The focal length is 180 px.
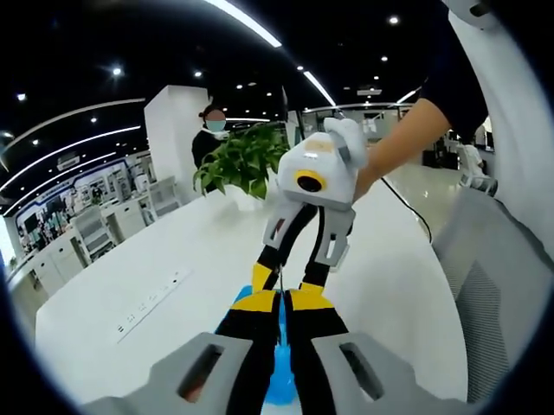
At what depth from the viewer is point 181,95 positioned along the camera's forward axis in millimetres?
2554

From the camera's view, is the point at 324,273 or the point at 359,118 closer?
the point at 324,273

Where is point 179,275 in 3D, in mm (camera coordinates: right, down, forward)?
(-257, 172, 391)

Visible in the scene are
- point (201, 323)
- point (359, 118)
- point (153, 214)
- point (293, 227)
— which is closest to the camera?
point (293, 227)

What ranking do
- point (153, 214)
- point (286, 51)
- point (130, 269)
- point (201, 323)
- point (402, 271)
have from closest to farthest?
point (201, 323) → point (402, 271) → point (130, 269) → point (153, 214) → point (286, 51)

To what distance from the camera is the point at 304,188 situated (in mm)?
164

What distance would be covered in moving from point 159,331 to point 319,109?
6124mm

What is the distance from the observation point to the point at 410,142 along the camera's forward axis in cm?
20.0

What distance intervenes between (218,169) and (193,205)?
0.492m

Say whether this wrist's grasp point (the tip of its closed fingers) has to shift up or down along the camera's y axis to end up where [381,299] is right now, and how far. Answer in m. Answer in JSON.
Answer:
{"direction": "down", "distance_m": 0.094}

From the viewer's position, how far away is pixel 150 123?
2.693 m

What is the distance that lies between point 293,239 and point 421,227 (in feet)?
1.418

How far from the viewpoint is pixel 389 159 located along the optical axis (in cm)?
21.4

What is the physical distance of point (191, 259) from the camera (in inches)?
17.96

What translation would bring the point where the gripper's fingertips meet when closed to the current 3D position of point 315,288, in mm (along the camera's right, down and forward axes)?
(29, 17, 41)

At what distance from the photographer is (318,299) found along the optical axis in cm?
9.1

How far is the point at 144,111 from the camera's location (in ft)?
9.754

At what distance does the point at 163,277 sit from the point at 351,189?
1.575ft

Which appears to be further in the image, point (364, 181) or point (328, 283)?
point (328, 283)

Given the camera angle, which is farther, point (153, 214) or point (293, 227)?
point (153, 214)

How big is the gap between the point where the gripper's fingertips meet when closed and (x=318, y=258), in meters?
0.062

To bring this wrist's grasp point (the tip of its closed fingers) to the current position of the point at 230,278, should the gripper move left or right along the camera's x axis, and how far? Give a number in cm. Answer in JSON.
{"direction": "left", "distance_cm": 11.3}

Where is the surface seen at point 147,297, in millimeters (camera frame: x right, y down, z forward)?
(-317, 214, 309)

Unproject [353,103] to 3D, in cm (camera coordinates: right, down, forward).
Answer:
(236.4, -340.2, 490.0)

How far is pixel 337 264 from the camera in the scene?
0.536 ft

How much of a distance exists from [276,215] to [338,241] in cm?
7.2

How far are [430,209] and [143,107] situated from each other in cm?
595.2
